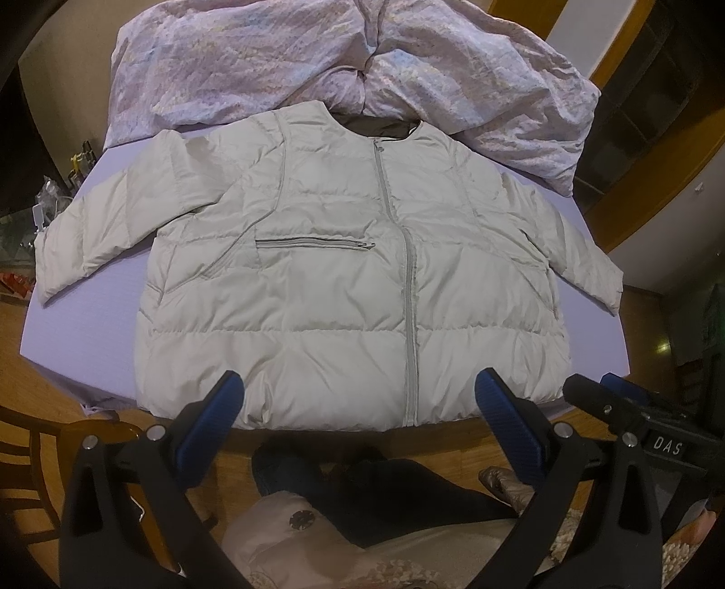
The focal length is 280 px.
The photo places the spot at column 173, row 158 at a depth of 28.9 cm.
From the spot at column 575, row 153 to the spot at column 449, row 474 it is 120.5 cm.
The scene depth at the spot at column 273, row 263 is 27.0 cm.
